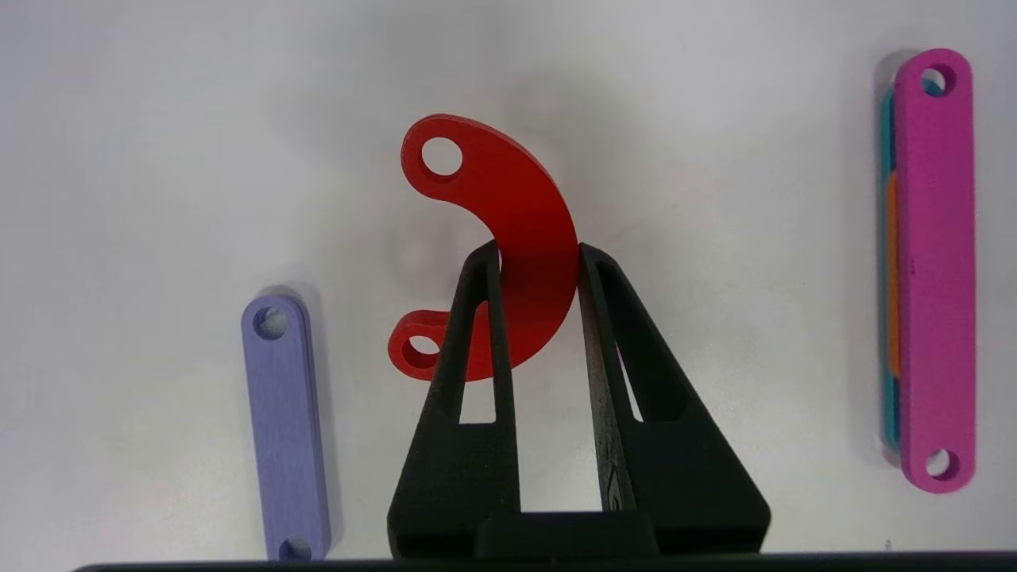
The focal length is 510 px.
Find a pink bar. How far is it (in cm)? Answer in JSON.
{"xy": [933, 271], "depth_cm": 14.9}
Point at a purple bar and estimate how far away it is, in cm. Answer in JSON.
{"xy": [284, 425], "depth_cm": 15.6}
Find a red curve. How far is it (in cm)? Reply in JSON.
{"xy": [508, 237], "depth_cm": 12.3}
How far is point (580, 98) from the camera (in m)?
0.159
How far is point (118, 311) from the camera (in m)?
0.162
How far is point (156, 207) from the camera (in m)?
0.161
